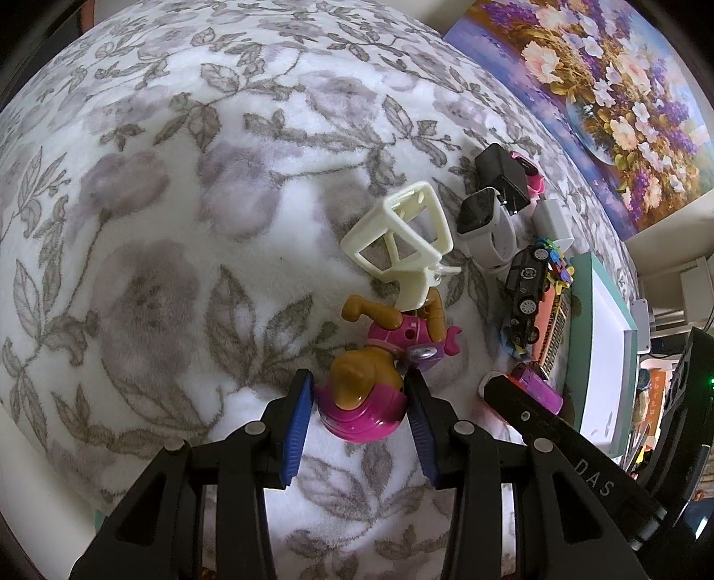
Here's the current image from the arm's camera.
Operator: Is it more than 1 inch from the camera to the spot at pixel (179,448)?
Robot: Yes
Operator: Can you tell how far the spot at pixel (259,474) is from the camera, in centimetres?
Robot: It's about 6.1 centimetres away.
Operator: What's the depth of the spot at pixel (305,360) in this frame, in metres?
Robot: I'd estimate 0.125 metres.
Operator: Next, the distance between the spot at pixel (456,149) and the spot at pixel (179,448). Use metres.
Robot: 0.262 metres
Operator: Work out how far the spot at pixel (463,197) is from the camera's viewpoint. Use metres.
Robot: The spot at pixel (463,197) sits about 0.186 metres away.
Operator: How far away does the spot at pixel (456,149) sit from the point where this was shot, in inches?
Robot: The spot at pixel (456,149) sits about 7.7 inches away.
